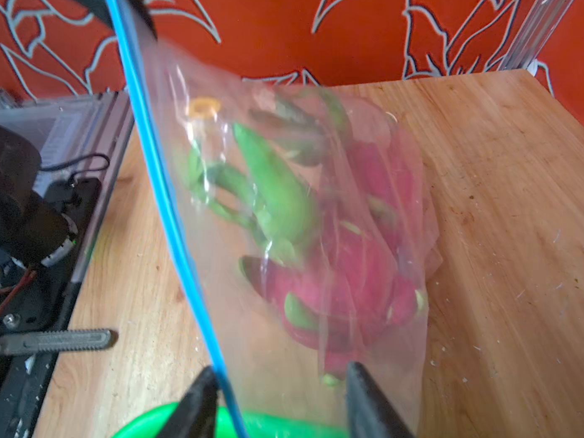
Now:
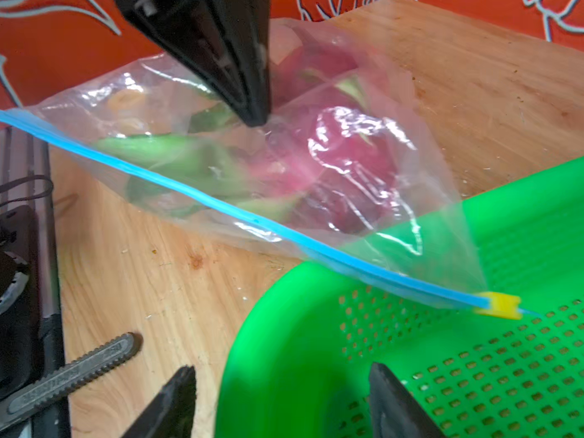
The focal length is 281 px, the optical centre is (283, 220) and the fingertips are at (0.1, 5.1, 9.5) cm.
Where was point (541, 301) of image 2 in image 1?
out of view
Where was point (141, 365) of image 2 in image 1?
[108, 359]
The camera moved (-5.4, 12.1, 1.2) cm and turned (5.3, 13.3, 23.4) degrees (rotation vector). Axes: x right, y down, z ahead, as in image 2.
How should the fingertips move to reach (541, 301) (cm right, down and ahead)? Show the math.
Same point in image 1: out of view, so can't triangulate
Estimated depth ≈ 20.1 cm
Right of the camera ≈ 18.5 cm
Down from the camera ≈ 5.4 cm
Offset = (right, down, depth) − fingertips = (18.5, 5.4, 20.1) − (0.1, 5.1, 9.5) = (18.4, 0.3, 10.6) cm
If I closed now, would that point be between the fingertips? no
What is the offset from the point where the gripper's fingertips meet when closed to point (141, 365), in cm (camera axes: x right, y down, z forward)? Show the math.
Same point in image 1: (108, 359)
Lens distortion: small
With the camera's turn undone = (108, 359) rotated by (-5.3, -13.3, -23.4) degrees = (86, 511)
Parallax in y = 511 − 365 = 146 px
Pixels from centre = 511 − 220 = 291 px
Depth = (focal length × move down − pixels from centre × move ahead) ÷ parallax = (281 × 12.1 − 291 × 1.2) ÷ 146 = (3400.1 − 349.2) ÷ 146 = 3050.9 ÷ 146 = 20.9 cm
Right of the camera ≈ -10.5 cm
Down from the camera ≈ 10.0 cm
Offset = (right, down, depth) − fingertips = (-10.5, 10.0, 20.9) − (0.1, 5.1, 9.5) = (-10.6, 4.9, 11.4) cm
If I closed now, would that point be between the fingertips? no
